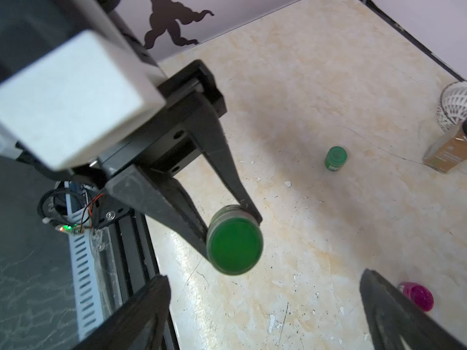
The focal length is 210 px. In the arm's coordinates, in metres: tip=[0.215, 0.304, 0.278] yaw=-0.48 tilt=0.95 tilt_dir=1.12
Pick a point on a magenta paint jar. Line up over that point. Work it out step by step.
Magenta paint jar: pixel (416, 292)
Going straight down, the gripper lands at: (272, 283)
Error right in the image ≈ 0.201 m
Error up in the image ≈ -0.008 m
Image right, in the arm's axes = (cos(yaw), sin(yaw)) = (cos(-0.48), sin(-0.48)) = (0.887, -0.462)
Image up, in the arm's axes = (-sin(yaw), cos(yaw)) = (0.462, 0.887)
Move = error right * image right + error up * image up = 0.201 * (0.887, -0.462) + (-0.008) * (0.462, 0.887) = (0.175, -0.100) m
New position = tip + move = (0.215, 0.304) + (0.175, -0.100) = (0.390, 0.204) m
Length of the move = sqrt(0.175^2 + (-0.100)^2) = 0.202 m
Already lined up (within 0.02 m)? 0.202 >= 0.02, so no
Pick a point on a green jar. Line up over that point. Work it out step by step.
Green jar: pixel (336, 158)
Going straight down, the gripper lands at: (272, 283)
Error right in the image ≈ 0.116 m
Error up in the image ≈ 0.183 m
Image right, in the arm's axes = (cos(yaw), sin(yaw)) = (cos(-0.48), sin(-0.48)) = (0.887, -0.462)
Image up, in the arm's axes = (-sin(yaw), cos(yaw)) = (0.462, 0.887)
Move = error right * image right + error up * image up = 0.116 * (0.887, -0.462) + 0.183 * (0.462, 0.887) = (0.187, 0.109) m
New position = tip + move = (0.215, 0.304) + (0.187, 0.109) = (0.402, 0.413) m
Length of the move = sqrt(0.187^2 + 0.109^2) = 0.216 m
Already lined up (within 0.02 m)? 0.216 >= 0.02, so no
